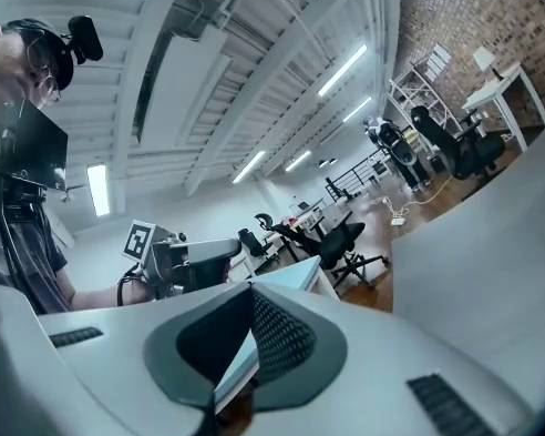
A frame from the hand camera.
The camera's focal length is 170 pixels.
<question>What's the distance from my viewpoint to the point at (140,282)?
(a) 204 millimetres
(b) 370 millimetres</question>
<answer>a</answer>
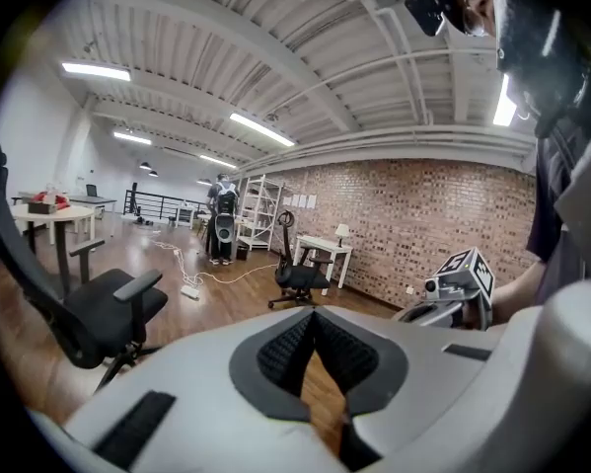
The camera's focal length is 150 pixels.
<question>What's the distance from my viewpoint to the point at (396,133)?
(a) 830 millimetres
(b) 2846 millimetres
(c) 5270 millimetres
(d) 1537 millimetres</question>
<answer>d</answer>
